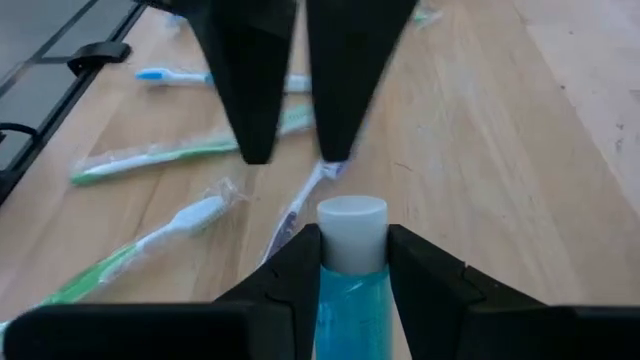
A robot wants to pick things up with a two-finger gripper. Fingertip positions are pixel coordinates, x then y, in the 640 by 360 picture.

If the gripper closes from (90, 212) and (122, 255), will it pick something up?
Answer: No

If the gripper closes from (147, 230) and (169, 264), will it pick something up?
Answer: Yes

